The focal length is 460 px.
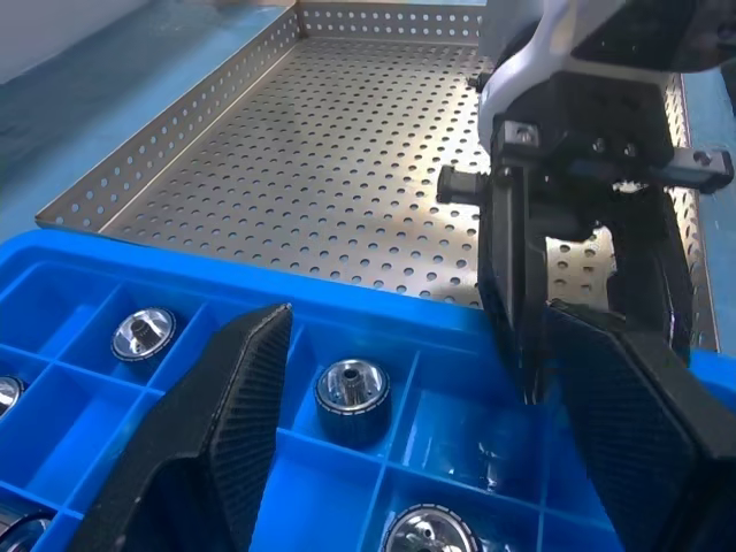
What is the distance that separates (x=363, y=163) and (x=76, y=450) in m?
0.271

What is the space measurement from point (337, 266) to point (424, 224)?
0.068 metres

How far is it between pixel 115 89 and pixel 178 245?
30.7cm

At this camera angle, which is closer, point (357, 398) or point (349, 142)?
point (357, 398)

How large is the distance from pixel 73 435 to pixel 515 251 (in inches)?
8.69

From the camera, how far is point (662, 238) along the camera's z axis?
0.457 ft

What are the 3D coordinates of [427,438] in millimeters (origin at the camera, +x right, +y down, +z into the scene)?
(27, 69, 199)

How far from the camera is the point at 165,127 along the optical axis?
1.294 feet

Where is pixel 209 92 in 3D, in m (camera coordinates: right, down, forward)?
(-0.153, -0.187, 0.434)

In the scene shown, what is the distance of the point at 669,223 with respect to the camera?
141 mm

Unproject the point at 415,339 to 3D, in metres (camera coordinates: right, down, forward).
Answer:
(0.021, 0.025, 0.197)

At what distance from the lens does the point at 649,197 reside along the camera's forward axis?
149 mm

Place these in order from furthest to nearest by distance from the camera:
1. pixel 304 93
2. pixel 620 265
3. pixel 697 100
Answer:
pixel 304 93 → pixel 697 100 → pixel 620 265

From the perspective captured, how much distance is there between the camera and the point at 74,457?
0.209 m

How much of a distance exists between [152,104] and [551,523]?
515 millimetres

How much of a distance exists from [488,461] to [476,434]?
1.3cm

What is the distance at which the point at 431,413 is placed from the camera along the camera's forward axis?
0.207 metres

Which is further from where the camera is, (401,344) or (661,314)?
(401,344)

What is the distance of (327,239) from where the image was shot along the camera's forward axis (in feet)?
1.019

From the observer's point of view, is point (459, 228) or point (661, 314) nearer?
point (661, 314)

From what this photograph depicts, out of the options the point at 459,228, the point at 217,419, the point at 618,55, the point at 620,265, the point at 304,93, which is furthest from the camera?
the point at 304,93

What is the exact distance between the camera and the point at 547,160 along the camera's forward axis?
138 mm

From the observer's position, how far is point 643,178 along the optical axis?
0.148 metres
